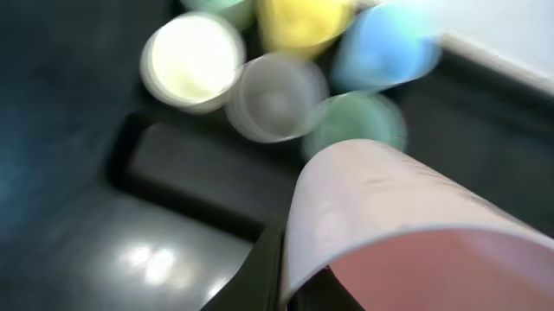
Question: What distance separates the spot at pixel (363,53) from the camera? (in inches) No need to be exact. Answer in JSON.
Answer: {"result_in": 10}

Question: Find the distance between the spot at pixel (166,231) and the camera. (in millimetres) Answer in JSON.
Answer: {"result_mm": 300}

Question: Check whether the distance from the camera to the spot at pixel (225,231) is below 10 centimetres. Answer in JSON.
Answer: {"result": false}

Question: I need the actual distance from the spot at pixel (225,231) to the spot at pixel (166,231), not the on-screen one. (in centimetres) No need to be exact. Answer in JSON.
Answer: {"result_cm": 6}

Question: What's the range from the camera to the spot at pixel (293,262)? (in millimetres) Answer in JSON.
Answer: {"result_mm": 72}

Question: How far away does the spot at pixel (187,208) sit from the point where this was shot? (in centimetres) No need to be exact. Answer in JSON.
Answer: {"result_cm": 30}

